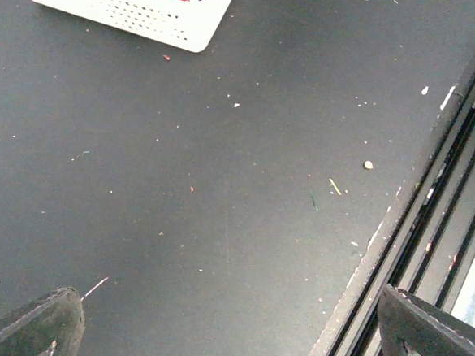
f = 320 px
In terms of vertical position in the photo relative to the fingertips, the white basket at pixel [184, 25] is further up.
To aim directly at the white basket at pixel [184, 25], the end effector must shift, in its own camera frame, up.
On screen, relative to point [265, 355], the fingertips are higher.
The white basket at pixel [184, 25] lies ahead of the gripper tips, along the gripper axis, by 36 centimeters.
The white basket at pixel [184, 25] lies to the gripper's left.
